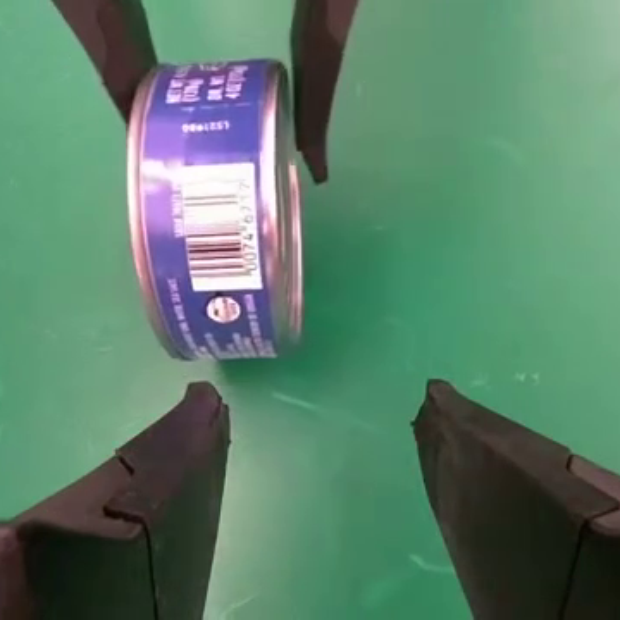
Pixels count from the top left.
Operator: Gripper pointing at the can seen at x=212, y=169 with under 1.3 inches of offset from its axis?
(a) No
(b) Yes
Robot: a
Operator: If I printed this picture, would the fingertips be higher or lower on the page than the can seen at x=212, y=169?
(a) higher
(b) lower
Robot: b
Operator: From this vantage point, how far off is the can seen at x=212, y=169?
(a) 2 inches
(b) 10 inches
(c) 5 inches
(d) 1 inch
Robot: c
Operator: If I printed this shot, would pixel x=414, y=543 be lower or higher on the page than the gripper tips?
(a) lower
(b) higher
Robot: a
